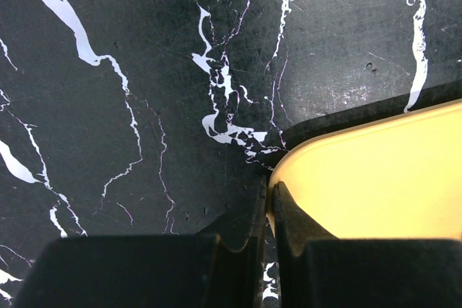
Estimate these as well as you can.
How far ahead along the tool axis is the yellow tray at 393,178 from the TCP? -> 0.6 cm
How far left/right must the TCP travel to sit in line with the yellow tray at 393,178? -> 6.7 cm right
